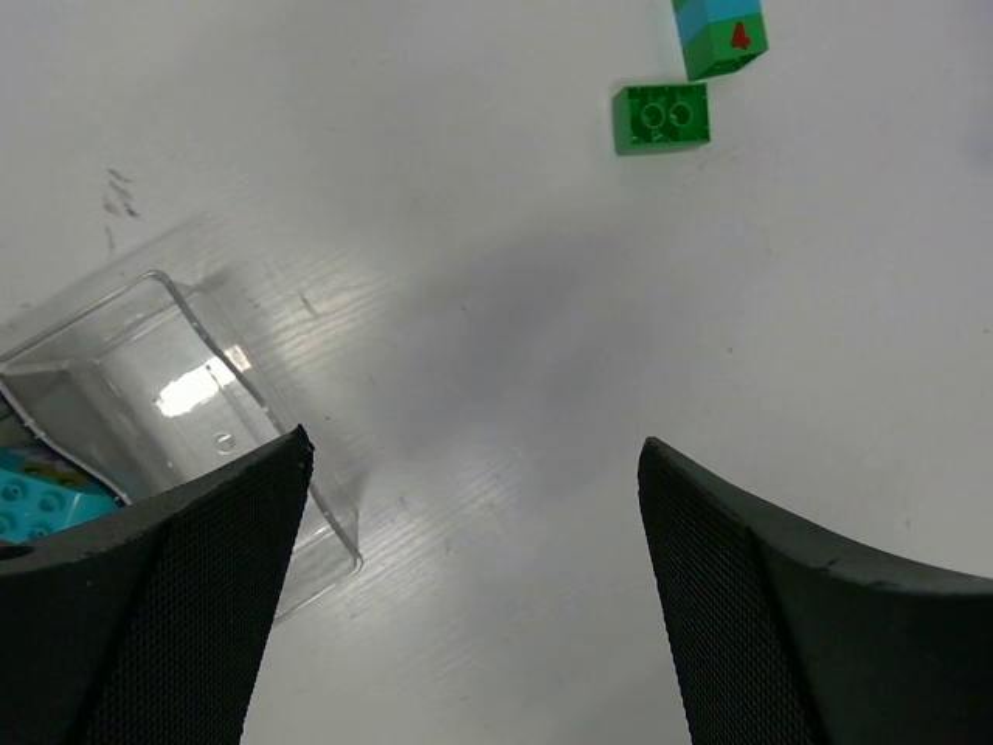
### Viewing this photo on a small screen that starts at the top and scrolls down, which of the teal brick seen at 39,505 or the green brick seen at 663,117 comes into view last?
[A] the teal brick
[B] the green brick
[A]

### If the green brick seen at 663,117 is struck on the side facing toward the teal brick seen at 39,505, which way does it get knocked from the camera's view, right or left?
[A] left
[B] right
[B]

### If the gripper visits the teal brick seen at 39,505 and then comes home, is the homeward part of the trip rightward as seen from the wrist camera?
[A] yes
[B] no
[A]

